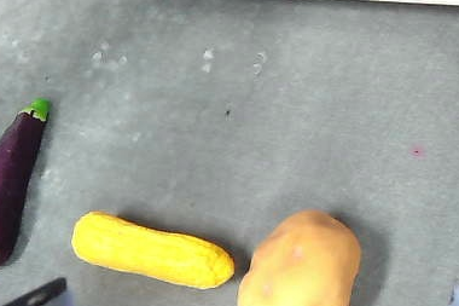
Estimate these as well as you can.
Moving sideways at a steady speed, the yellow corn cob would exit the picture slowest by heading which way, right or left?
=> Right
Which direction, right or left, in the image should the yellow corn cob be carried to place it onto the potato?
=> Right
